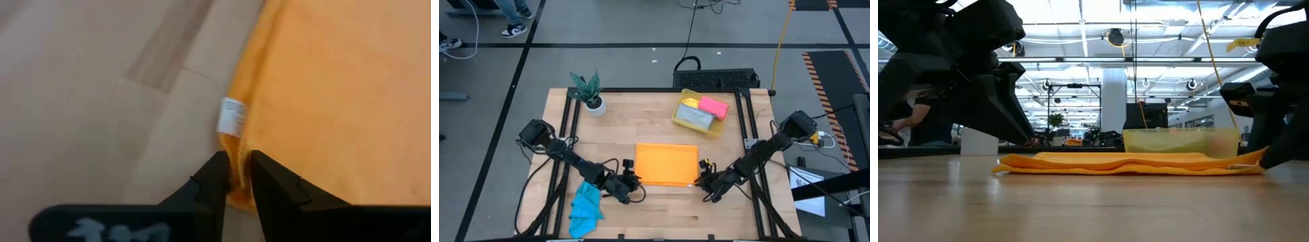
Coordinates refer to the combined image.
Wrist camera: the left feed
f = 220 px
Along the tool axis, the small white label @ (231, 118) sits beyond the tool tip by 0.7 inches.
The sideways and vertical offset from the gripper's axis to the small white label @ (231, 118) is 0.1 inches left and 0.6 inches up.
